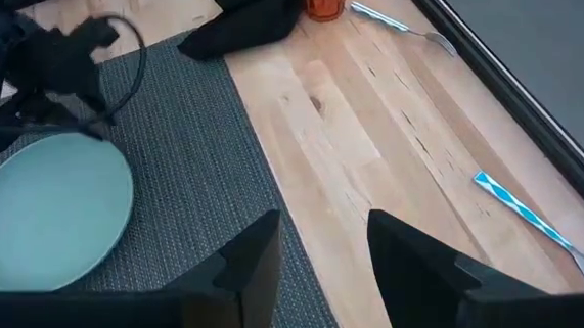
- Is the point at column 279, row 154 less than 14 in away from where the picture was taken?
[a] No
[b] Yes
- a
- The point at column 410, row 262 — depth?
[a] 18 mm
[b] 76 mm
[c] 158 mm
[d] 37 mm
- b
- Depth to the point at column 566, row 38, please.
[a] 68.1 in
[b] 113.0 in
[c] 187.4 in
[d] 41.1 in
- a
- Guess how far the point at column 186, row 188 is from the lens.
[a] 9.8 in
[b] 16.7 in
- b
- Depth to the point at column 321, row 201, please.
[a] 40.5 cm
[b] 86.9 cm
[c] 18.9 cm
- a
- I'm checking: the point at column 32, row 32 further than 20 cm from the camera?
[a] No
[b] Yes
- b
